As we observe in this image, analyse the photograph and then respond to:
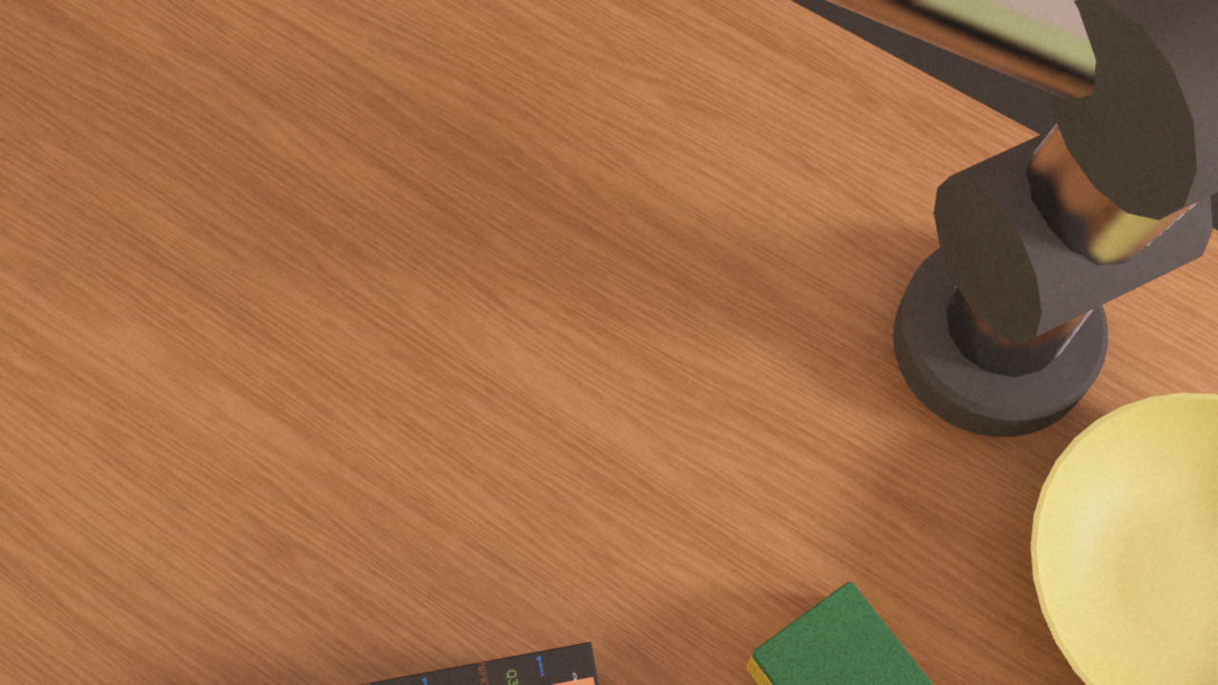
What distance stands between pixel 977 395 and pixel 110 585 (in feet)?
1.564

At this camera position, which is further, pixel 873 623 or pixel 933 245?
pixel 933 245

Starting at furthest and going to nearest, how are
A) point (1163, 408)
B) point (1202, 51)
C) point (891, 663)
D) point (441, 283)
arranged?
point (441, 283), point (1163, 408), point (891, 663), point (1202, 51)

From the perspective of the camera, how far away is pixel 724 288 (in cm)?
85.9

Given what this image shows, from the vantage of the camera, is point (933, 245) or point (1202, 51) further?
point (933, 245)

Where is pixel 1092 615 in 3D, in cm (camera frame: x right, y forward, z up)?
(25.5, 77.7, -14.4)

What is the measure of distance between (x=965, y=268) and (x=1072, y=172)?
11.0 centimetres

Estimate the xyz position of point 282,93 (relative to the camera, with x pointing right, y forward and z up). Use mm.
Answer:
(-202, 909, 154)

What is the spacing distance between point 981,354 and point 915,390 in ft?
0.162

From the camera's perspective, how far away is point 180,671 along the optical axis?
77.1 centimetres

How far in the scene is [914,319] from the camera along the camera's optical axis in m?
0.813

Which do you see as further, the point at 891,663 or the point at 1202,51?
the point at 891,663

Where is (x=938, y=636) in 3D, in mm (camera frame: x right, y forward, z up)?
(174, 779, -156)

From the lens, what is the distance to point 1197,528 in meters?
0.799

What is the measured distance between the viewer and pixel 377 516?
0.804 m

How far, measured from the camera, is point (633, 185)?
885mm

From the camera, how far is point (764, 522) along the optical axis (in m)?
0.803

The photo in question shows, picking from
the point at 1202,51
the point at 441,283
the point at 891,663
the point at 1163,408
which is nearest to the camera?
the point at 1202,51

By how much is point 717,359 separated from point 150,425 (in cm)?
32.1

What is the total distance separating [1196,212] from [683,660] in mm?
338

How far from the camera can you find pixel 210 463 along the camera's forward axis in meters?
0.815

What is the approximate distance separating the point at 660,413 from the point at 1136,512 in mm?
265

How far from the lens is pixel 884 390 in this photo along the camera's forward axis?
834 millimetres
